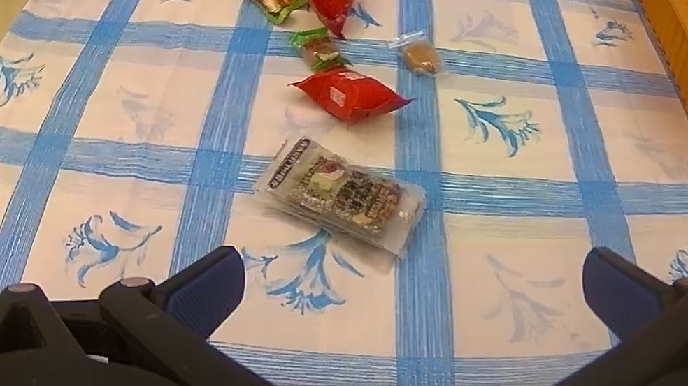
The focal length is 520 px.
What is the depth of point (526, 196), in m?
0.315
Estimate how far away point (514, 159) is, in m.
0.332
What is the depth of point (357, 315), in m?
0.252
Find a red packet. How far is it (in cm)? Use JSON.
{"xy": [345, 95], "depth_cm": 31.1}
